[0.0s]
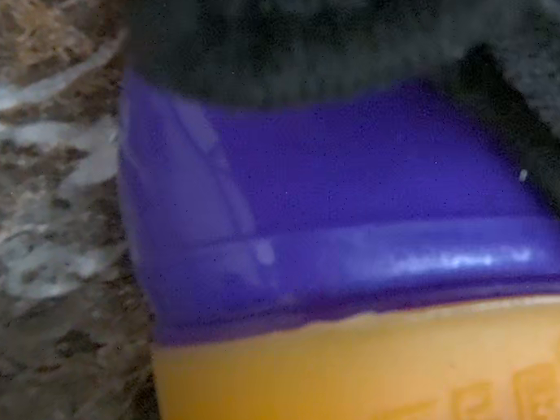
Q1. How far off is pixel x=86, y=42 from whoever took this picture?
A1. Around 113 millimeters.

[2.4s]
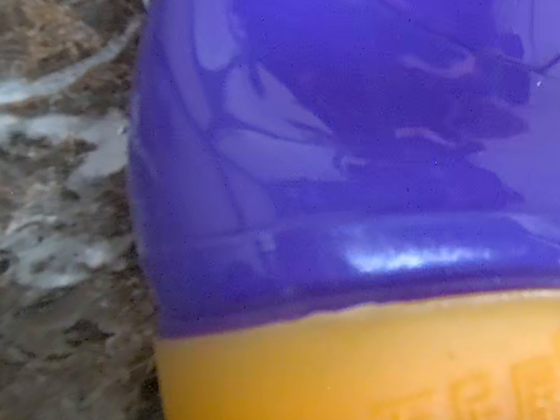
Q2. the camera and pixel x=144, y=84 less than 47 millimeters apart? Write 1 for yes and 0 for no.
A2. 0

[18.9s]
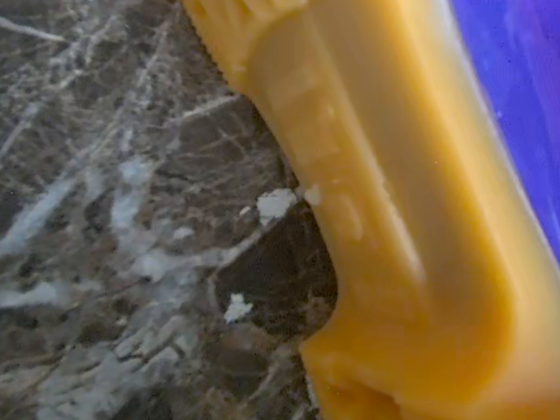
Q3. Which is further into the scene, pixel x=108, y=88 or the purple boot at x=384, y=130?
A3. Pixel x=108, y=88 is deeper.

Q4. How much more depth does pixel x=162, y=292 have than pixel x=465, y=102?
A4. It's 61 millimeters farther away.

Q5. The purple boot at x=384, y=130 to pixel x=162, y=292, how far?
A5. I'd say 72 millimeters.

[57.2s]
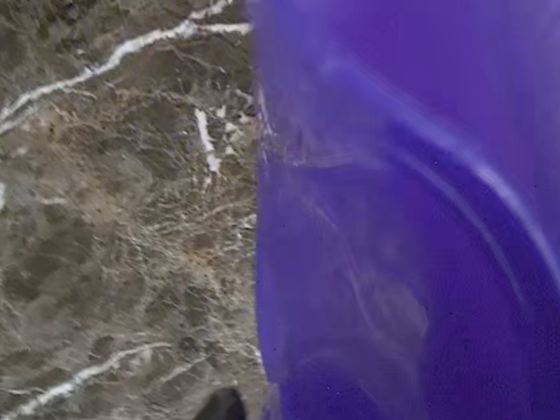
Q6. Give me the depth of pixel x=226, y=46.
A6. I'd estimate 346 millimeters.

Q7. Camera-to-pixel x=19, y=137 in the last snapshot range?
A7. That's 402 millimeters.

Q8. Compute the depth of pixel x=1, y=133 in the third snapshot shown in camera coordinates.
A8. Around 124 millimeters.

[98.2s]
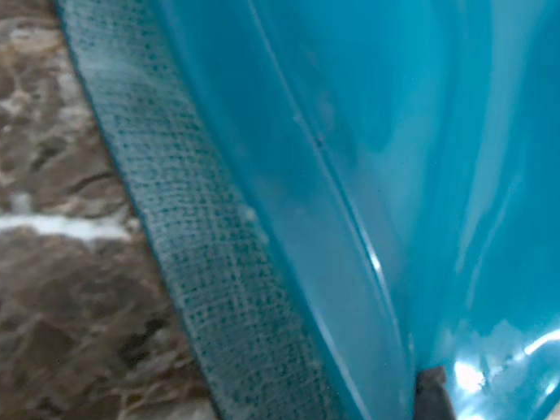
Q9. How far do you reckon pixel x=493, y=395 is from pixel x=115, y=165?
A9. Approximately 91 millimeters.

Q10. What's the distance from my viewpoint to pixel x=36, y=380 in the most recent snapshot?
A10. Estimated at 99 millimeters.

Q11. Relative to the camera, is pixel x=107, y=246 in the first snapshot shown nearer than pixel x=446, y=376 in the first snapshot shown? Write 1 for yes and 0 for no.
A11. 0

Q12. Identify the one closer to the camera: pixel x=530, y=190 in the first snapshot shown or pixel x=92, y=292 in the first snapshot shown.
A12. I'd say pixel x=530, y=190 in the first snapshot shown.

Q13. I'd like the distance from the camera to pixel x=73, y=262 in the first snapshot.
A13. That's 111 millimeters.

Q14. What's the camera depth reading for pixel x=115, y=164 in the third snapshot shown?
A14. I'd estimate 128 millimeters.

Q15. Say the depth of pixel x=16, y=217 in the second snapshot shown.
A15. Close to 109 millimeters.

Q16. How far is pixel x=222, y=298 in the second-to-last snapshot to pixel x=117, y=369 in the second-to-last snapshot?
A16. Around 78 millimeters.

